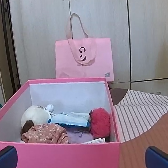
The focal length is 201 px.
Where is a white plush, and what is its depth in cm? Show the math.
Pixel: (34, 115)
Opposite edges: (20, 122), (47, 110)
Size in pixels = √((47 - 20)² + (122 - 110)²) = 30 px
Actual size ≈ 6.9 cm
Depth = focal length × actual size / size in pixels = 201 × 6.9 / 30 = 46.2 cm
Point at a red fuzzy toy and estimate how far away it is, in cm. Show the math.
Pixel: (100, 120)
Opposite edges: (100, 107), (100, 138)
Size in pixels = 138 - 107 = 31 px
Actual size ≈ 5.9 cm
Depth = focal length × actual size / size in pixels = 201 × 5.9 / 31 = 38.3 cm
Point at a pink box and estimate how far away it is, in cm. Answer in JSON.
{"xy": [50, 163], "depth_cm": 26.1}
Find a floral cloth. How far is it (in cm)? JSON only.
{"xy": [45, 136], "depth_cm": 31.9}
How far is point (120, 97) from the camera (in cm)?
70.3
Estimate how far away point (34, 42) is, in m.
1.139
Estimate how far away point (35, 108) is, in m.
0.444
